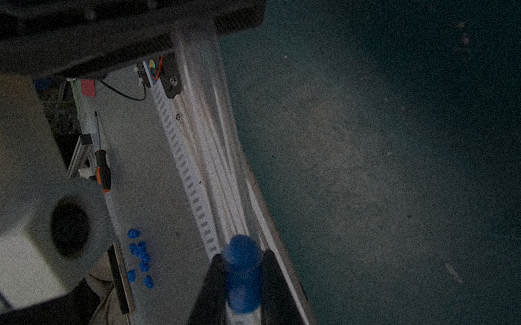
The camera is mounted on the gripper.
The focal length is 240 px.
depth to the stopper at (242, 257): 8.3 cm
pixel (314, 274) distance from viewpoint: 24.2 cm
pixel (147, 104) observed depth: 39.9 cm
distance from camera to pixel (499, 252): 15.8 cm
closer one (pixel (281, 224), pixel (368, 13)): pixel (368, 13)
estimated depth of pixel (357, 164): 19.7 cm
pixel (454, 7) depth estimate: 14.4 cm
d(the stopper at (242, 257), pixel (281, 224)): 17.8 cm
